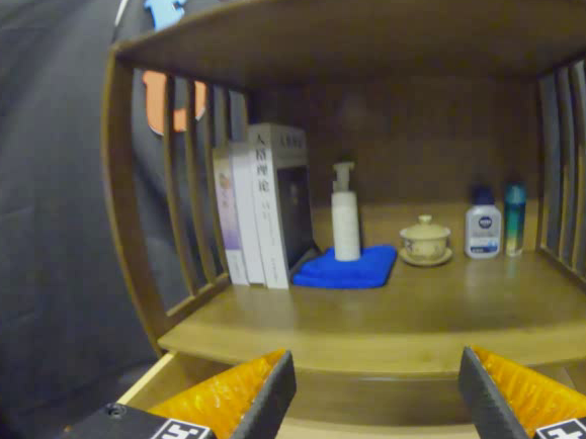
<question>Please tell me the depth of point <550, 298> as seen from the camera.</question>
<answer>305 mm</answer>
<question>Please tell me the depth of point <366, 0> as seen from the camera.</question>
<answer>236 mm</answer>
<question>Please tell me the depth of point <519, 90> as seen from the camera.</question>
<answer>437 mm</answer>
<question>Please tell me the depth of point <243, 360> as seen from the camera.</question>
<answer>309 mm</answer>
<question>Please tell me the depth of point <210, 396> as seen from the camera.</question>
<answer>105 mm</answer>
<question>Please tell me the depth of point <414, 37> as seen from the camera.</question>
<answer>324 mm</answer>
